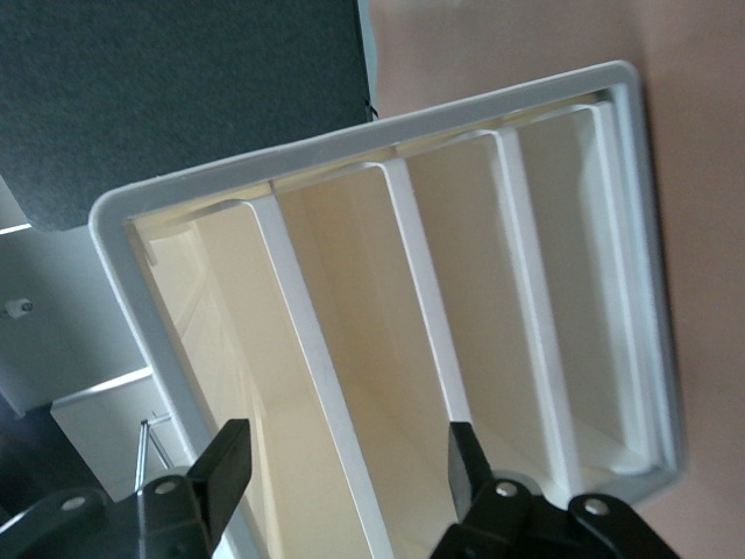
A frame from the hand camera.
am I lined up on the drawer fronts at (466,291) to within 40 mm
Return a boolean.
False

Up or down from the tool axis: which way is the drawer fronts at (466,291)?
Up

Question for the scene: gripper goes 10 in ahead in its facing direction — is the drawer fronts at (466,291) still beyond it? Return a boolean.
False

